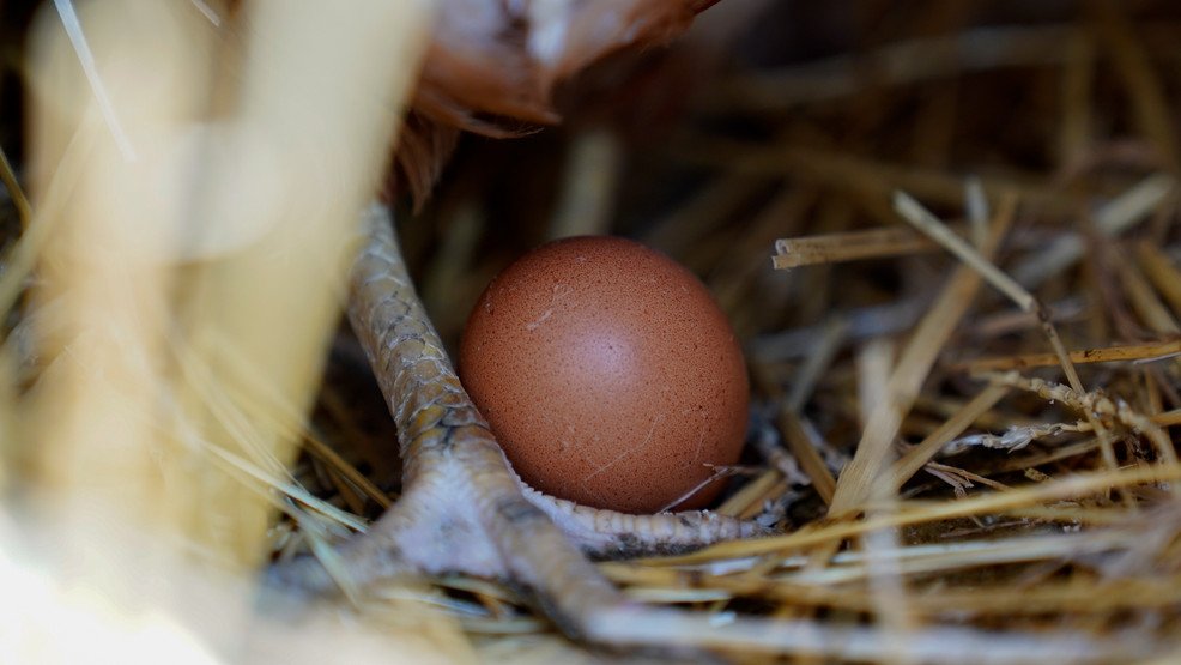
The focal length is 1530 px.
Query: width of the brown egg, in centimeters?
Result: 4.7 cm.
